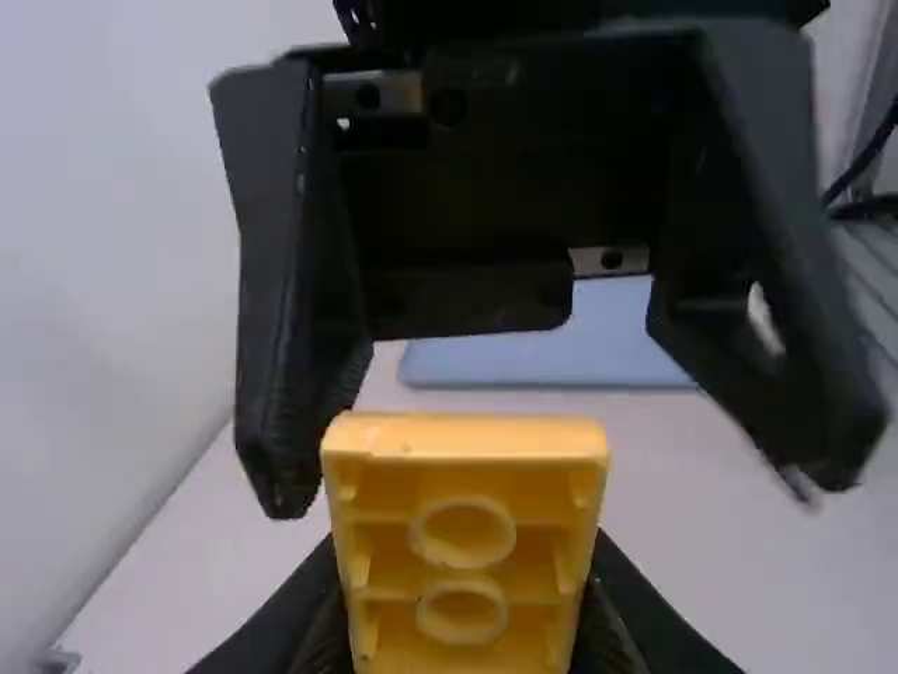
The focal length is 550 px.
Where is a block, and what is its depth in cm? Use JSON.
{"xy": [463, 528], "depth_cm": 6.9}
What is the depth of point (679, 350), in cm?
11.6
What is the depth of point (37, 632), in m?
0.413
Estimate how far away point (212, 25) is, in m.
0.613
